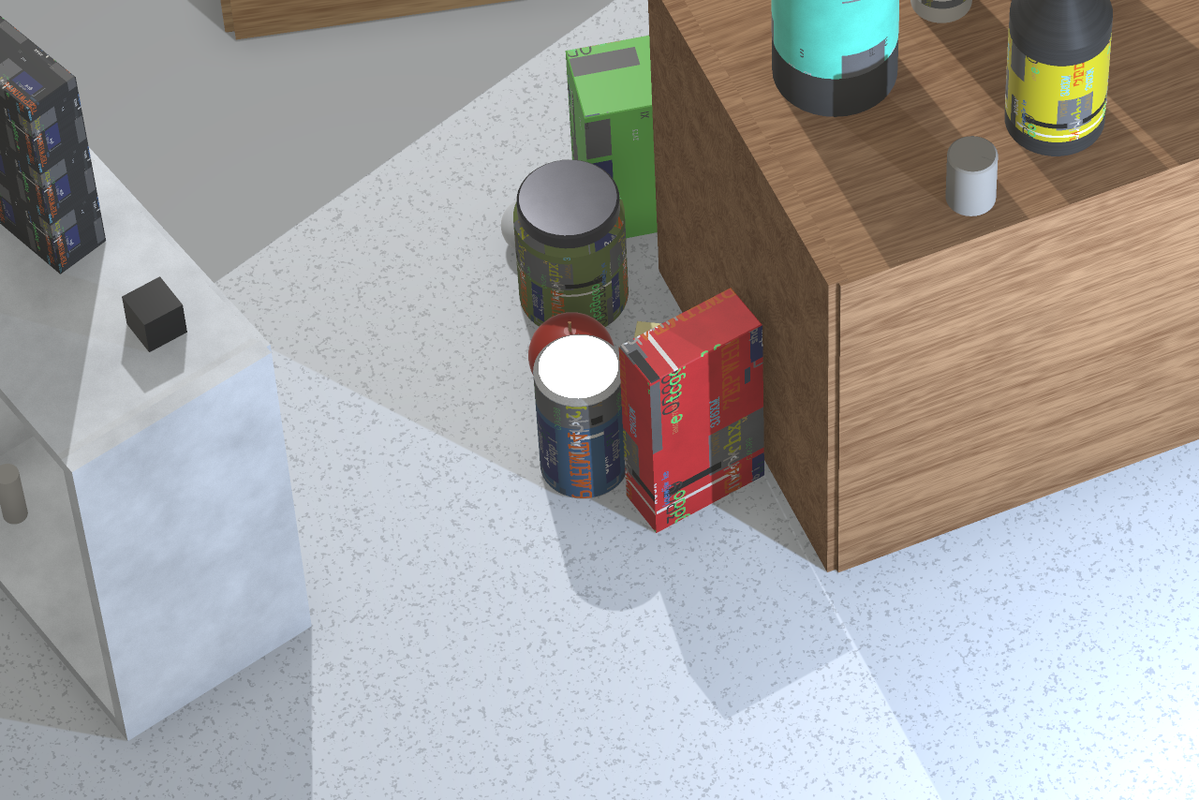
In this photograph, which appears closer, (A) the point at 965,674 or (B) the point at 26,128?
(B) the point at 26,128

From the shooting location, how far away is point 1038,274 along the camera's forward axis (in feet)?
10.846

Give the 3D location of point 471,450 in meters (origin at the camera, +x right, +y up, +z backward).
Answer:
(-0.096, -0.038, -3.569)

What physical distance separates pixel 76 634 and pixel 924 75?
0.737 m

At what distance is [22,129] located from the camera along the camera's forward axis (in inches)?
124.28

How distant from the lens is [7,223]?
3283mm

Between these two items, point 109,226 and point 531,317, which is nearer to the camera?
point 109,226

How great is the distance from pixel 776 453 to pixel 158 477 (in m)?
0.515

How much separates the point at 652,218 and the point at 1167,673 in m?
0.556

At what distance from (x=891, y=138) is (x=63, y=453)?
24.12 inches

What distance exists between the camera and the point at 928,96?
3.321 meters

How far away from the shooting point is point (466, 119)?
3.766 meters

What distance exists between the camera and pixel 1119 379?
3.447m

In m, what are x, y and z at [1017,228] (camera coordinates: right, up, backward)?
(0.285, 0.117, -3.254)

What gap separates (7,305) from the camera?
128.00 inches

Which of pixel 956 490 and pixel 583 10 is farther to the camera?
pixel 583 10

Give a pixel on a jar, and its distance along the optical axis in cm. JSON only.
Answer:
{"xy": [570, 243], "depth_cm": 354.0}

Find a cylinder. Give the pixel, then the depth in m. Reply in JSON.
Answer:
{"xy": [971, 175], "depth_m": 3.219}

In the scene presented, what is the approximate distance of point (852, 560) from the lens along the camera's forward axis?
11.434ft
